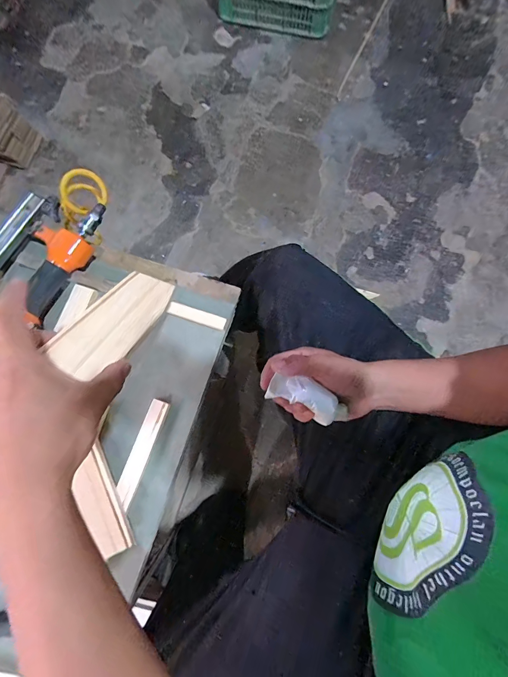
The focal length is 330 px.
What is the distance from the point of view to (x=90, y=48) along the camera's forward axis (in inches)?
48.94

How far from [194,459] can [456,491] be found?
2.475 ft

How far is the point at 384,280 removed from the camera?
3.292ft

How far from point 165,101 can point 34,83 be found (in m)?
0.47

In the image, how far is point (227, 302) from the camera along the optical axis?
49.0 centimetres

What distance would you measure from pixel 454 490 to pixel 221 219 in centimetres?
96.9

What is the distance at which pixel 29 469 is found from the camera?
22.4cm

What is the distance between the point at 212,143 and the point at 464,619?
4.215 ft

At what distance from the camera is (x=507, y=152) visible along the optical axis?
106.4 cm

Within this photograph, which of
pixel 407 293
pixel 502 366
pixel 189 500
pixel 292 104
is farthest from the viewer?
pixel 292 104

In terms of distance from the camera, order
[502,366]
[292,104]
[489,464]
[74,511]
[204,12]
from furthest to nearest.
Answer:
[204,12] > [292,104] > [502,366] > [489,464] > [74,511]

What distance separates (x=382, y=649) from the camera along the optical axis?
268mm

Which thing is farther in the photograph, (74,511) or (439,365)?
(439,365)

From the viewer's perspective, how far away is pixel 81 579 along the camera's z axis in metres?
0.22

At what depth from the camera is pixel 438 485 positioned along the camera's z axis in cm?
29.8

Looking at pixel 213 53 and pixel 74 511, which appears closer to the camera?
pixel 74 511

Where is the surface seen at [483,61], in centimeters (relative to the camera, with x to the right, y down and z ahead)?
(80.1, -96.5, 113.7)

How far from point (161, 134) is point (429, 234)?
37.84 inches

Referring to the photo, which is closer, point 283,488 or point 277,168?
point 283,488

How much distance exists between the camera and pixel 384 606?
289mm

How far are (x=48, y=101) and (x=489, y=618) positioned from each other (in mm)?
1627

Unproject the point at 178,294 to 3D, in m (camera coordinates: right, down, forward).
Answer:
(-0.114, -0.067, 0.495)

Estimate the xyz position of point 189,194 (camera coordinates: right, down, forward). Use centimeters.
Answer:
(-21.4, -47.7, 108.2)
